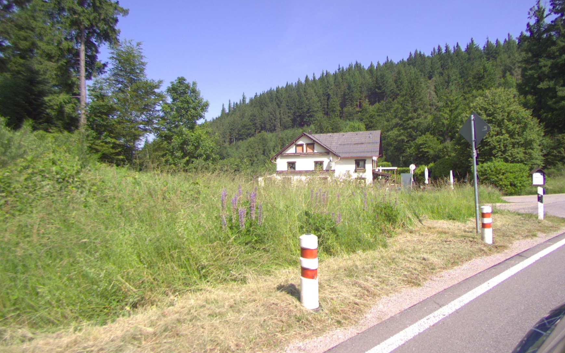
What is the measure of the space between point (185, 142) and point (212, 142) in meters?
2.99

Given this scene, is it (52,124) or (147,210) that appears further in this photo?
(52,124)

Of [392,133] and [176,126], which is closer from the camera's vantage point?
[176,126]

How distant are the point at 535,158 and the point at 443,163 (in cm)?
1018

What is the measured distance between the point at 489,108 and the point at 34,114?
5113 centimetres

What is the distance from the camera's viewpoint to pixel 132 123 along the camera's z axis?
952 inches

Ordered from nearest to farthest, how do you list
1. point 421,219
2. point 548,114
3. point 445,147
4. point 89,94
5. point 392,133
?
point 421,219 < point 89,94 < point 548,114 < point 445,147 < point 392,133

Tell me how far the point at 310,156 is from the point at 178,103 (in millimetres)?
22528

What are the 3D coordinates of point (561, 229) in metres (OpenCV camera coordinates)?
(7.05, 1.30, 8.20)

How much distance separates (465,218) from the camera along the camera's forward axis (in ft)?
30.3

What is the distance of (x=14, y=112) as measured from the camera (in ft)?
100

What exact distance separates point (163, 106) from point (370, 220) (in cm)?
3079

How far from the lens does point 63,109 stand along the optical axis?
2345cm

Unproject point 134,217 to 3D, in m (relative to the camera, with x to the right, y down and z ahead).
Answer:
(-2.04, 0.54, 4.46)

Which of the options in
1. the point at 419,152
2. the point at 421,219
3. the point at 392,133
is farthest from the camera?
the point at 392,133

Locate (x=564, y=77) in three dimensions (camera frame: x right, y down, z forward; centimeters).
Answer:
(4092, -1387, 4666)

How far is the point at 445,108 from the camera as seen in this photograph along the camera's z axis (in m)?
65.4

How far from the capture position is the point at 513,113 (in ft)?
124

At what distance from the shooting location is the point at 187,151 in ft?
105

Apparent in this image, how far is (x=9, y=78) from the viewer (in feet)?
115

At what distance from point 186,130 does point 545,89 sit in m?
57.0

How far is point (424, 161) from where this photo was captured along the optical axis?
207ft

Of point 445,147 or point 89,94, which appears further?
point 445,147
